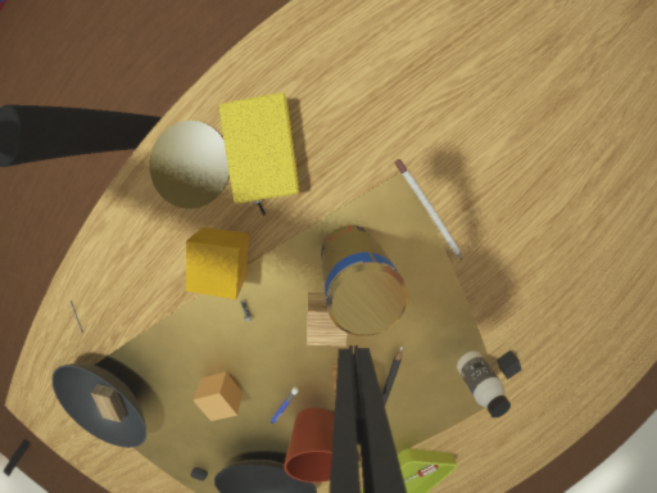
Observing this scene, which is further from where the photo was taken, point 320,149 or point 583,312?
point 583,312

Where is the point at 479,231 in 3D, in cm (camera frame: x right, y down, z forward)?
(18.6, -1.8, 36.4)

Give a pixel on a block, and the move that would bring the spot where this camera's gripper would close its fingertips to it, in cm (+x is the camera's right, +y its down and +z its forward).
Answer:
(216, 262), offset (-11.9, -2.9, 17.7)

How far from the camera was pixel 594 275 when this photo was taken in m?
0.402

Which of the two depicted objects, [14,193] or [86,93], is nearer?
[86,93]

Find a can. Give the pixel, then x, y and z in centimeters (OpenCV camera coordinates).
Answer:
(361, 283), at (2.5, 2.8, 23.8)

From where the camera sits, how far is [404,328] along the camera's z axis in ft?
1.304

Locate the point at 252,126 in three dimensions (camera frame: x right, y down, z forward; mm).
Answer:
(-71, -112, 277)

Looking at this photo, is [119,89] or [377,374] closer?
[377,374]

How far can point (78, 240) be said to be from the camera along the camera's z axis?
0.335 m

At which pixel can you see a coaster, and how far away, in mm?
(189, 164), 315 mm

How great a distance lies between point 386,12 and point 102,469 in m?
1.039

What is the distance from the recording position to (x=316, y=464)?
0.398 meters

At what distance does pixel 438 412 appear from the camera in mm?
459

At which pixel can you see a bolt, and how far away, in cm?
[245,311], 36.9 cm

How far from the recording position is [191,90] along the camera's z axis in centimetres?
29.3

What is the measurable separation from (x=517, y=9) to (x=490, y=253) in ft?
1.072

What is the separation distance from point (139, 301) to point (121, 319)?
0.165 ft

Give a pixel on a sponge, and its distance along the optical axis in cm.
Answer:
(259, 148), 28.4 cm

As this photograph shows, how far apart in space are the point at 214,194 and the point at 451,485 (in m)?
0.779

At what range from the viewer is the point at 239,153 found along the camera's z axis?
11.17 inches

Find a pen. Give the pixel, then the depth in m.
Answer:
(427, 207), 0.341 m

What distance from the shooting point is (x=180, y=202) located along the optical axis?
0.327 metres
